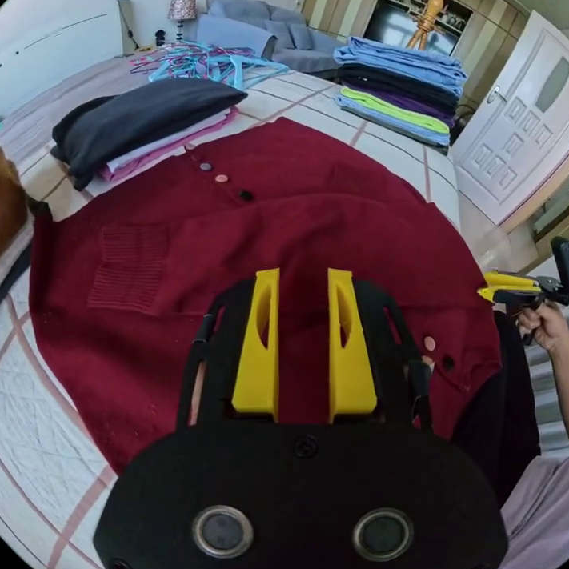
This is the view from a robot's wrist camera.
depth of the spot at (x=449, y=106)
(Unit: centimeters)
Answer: About 45.7 centimeters from the camera.
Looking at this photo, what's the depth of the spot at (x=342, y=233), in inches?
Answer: 11.0 inches, roughly.
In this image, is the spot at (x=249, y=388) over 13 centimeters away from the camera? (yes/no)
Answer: No
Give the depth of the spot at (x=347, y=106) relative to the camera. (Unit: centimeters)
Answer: It's 60.8 centimeters away.
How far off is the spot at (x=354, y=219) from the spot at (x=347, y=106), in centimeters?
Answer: It's about 61.8 centimeters.
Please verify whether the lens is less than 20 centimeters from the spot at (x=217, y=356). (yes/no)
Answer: Yes
